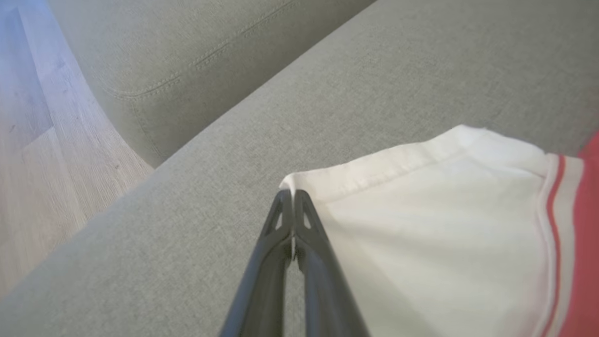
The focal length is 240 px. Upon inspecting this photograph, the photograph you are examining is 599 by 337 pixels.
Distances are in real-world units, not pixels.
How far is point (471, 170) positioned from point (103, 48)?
1.392 feet

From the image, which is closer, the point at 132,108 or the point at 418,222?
the point at 418,222

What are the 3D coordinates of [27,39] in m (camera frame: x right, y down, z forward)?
(-1.280, -0.613, 1.046)

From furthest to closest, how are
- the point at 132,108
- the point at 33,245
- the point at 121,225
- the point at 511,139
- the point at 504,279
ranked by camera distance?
the point at 33,245 → the point at 132,108 → the point at 121,225 → the point at 511,139 → the point at 504,279

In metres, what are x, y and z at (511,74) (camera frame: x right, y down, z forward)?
(0.147, -0.065, 0.169)

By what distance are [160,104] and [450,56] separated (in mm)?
310

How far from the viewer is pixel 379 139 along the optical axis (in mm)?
163

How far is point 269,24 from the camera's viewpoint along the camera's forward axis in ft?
1.071

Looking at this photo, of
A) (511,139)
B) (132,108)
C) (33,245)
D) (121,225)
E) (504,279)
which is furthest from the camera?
(33,245)

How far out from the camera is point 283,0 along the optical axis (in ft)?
1.052

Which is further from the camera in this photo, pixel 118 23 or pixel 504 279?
pixel 118 23

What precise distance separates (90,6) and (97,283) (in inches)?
16.47

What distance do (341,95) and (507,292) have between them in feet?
0.498

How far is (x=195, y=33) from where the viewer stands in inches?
11.95

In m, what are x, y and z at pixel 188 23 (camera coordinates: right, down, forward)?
(-0.140, -0.184, 0.305)

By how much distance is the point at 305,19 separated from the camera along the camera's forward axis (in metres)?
0.338

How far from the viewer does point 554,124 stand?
148 millimetres

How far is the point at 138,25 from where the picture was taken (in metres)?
0.308

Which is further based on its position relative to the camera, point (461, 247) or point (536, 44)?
point (536, 44)

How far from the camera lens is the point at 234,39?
314 mm

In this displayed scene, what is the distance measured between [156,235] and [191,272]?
0.040 m

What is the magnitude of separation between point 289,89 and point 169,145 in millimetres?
207

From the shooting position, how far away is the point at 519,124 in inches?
5.95
